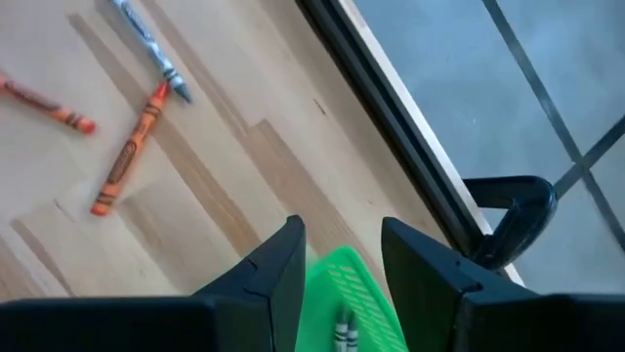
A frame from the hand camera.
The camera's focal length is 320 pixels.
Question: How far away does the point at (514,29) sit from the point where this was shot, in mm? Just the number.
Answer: 1492

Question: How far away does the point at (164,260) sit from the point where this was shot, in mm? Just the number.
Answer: 202

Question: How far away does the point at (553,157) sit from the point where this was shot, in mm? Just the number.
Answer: 1505

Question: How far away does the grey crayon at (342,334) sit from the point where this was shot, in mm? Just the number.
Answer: 226

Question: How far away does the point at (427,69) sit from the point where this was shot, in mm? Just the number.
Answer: 1320

